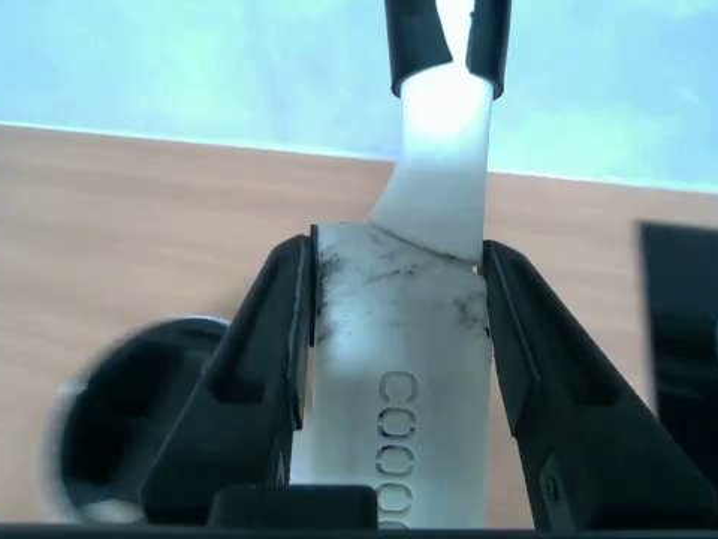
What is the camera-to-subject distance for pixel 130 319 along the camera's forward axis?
0.65m

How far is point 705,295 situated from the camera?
579mm

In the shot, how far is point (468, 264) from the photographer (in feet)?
0.42

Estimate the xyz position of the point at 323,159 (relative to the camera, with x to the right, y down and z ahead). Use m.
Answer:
(-0.059, -0.185, 0.817)

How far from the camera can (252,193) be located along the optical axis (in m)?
0.80

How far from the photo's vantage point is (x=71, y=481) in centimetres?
30.0

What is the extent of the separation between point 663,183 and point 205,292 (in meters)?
0.66

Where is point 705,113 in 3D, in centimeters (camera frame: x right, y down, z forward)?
(42.2, -19.1, 58.6)

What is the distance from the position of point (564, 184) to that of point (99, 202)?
0.75 meters

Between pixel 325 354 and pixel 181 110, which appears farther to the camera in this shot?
pixel 181 110

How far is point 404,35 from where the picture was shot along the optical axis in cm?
13.2

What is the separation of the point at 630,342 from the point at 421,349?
0.53m

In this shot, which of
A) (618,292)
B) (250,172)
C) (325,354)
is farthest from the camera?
(250,172)

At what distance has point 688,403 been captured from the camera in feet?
1.66

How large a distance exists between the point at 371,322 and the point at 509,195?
2.090 ft

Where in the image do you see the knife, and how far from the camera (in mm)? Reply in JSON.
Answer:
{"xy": [442, 165], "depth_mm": 129}

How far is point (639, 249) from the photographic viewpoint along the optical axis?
0.64 metres

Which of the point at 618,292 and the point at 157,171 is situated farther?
the point at 157,171
